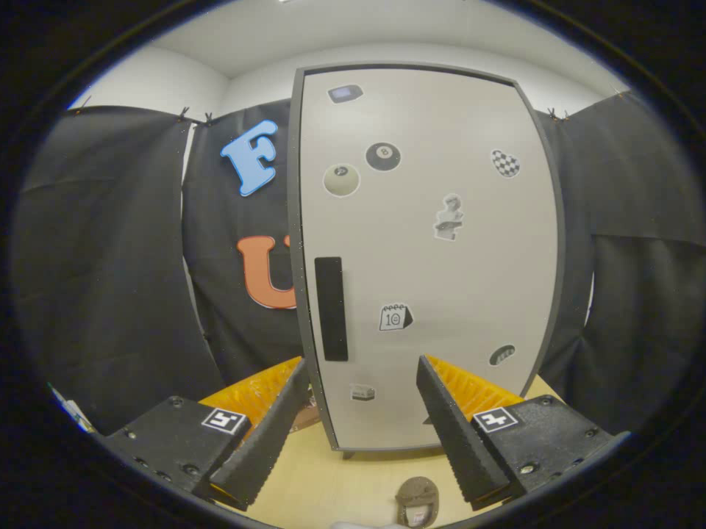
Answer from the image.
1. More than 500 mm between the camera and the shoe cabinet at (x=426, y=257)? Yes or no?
no
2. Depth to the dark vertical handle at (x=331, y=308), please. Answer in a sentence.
That's 291 mm.
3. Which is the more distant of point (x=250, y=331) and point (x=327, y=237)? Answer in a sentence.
I think point (x=250, y=331).
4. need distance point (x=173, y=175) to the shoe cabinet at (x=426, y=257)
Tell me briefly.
Around 1110 mm, point to point.
